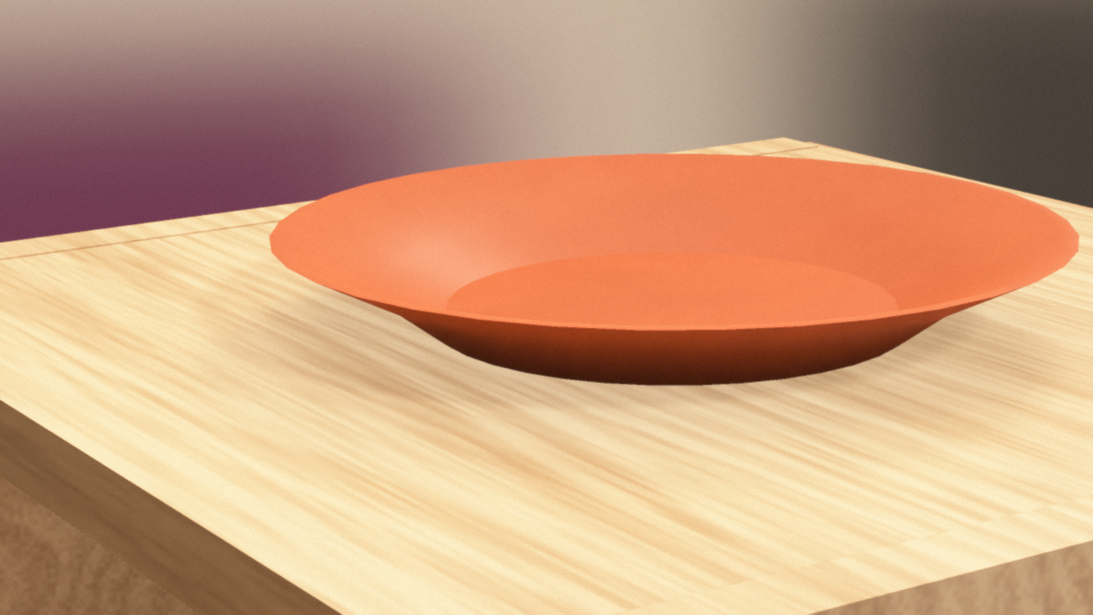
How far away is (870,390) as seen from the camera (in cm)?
51.9

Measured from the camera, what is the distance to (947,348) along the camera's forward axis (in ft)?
1.805

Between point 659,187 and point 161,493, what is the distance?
220mm

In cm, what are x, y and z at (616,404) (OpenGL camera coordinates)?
(1.4, -2.0, -51.1)

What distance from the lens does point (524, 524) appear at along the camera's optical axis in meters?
0.440

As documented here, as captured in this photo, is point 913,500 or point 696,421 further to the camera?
point 696,421

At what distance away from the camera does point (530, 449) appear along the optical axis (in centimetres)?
48.2

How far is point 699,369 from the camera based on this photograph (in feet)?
1.688

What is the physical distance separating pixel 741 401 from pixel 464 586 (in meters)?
0.118

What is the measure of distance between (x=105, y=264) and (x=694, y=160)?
0.500 feet

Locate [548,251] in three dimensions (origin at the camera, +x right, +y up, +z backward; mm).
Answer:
(1, 14, -620)

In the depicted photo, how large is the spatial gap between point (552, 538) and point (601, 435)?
60mm

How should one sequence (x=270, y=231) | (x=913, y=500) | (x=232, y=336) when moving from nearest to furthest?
(x=913, y=500) < (x=232, y=336) < (x=270, y=231)

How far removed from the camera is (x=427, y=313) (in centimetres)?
50.1

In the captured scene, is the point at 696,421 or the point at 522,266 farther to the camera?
the point at 522,266

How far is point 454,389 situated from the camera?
523 mm

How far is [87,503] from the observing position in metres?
0.486

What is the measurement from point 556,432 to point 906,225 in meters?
0.152

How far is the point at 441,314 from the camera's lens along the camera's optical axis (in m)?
0.499

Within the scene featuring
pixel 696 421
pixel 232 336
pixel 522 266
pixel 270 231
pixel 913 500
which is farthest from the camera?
pixel 270 231

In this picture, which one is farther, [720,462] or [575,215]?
[575,215]

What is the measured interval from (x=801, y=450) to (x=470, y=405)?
7.1 centimetres

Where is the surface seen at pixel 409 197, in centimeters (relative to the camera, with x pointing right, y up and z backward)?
(-3.4, 2.7, -62.2)
